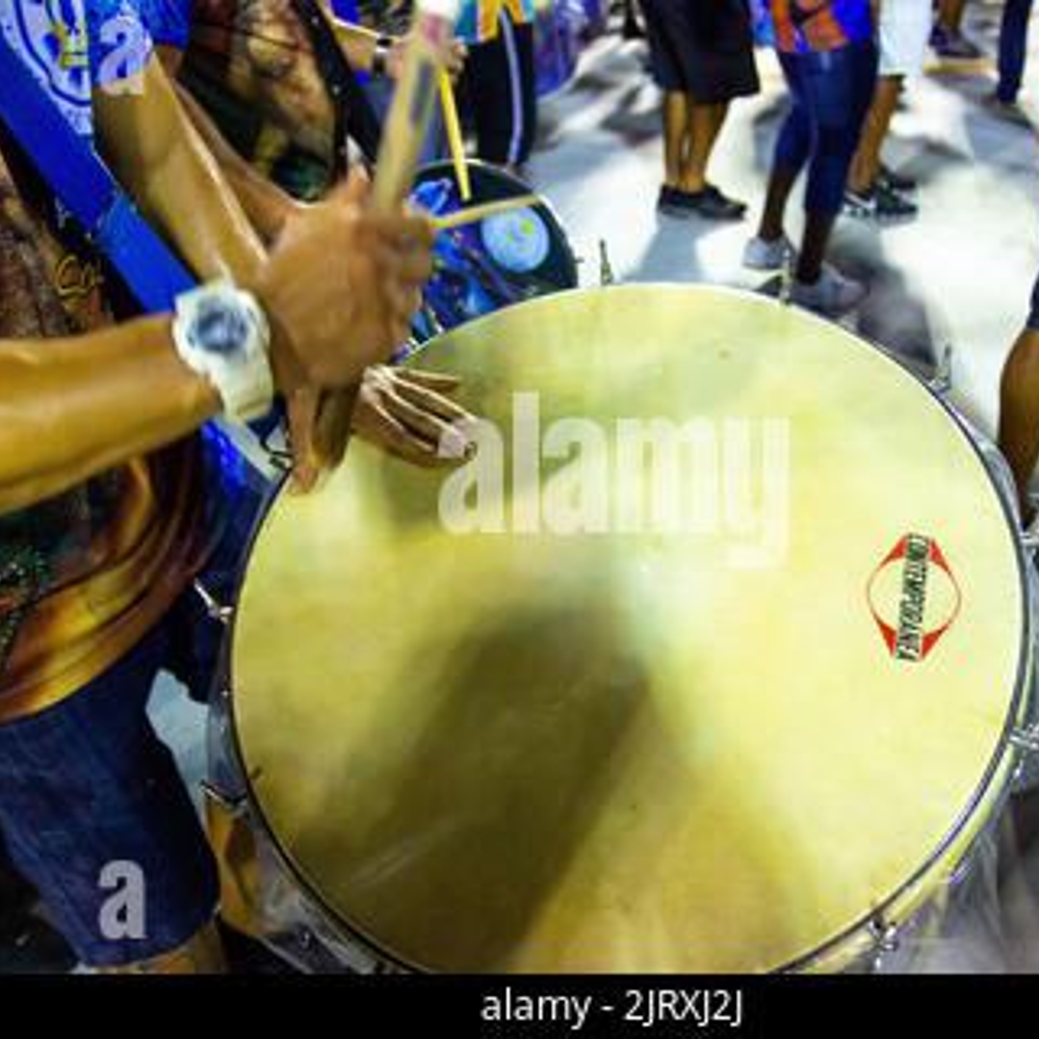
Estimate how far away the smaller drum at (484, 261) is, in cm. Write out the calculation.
Endpoints: (445, 159), (445, 331)
Actual size ≈ 29.3 cm
Apparent size = 331 − 159 = 172 px
Focal length ≈ 1060 px
Distance from the camera = focal length × actual size ÷ apparent size = 1060 × 29.3 ÷ 172 = 180.6 cm
